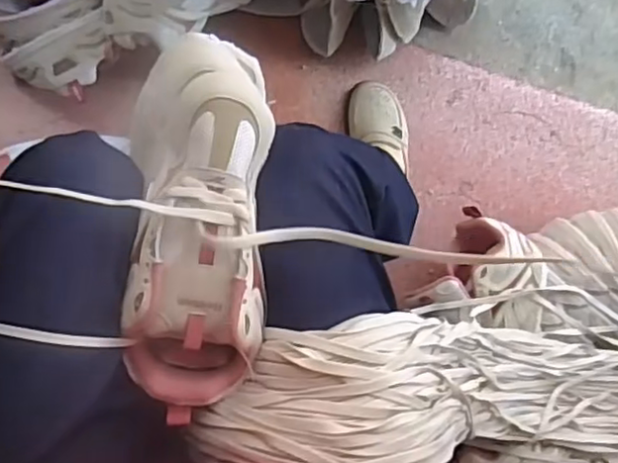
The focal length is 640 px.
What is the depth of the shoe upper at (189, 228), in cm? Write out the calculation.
Edges: (209, 34), (187, 425)
Physical size ≈ 28.4 cm
Apparent size = sqrt((209 - 187)^2 + (425 - 34)^2) = 392 px
Distance = focal length * physical size / apparent size = 640 * 28.4 / 392 = 46.4 cm
